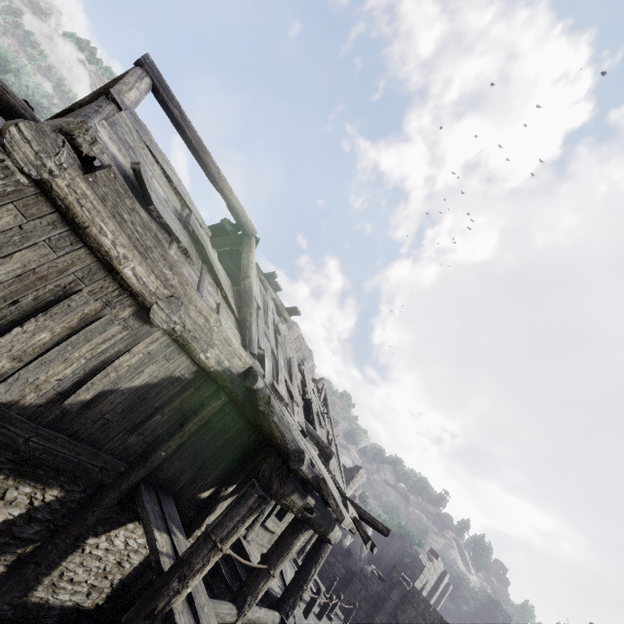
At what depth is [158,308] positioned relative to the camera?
4.89 metres

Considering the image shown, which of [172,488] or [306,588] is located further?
[306,588]

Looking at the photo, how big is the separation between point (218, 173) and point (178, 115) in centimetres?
162

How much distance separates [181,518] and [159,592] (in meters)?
2.87

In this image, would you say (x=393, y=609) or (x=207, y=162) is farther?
(x=393, y=609)

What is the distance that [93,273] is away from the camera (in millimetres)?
4238

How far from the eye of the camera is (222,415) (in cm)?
676

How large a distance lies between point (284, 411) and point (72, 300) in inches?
161

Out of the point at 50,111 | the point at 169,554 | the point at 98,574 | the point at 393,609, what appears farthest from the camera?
the point at 50,111

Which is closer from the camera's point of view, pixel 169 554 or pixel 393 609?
pixel 169 554

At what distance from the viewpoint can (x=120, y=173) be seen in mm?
4391

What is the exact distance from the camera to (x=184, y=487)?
6.74 metres

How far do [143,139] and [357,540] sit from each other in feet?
115

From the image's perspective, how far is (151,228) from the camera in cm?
453

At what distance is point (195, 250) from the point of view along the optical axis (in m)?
6.05

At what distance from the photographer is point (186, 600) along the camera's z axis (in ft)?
15.2

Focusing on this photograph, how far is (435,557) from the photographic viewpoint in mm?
23312

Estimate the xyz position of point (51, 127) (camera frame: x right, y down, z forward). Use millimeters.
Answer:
(-3051, -2162, 3650)

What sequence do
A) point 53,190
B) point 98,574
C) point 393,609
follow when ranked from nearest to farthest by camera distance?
point 53,190
point 98,574
point 393,609

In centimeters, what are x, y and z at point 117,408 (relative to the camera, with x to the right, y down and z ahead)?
(-320, 158, 514)

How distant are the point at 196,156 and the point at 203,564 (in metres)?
9.12

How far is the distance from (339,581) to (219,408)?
16436 millimetres

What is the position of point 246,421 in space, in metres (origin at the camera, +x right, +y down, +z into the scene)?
(-1.55, 2.59, 7.36)
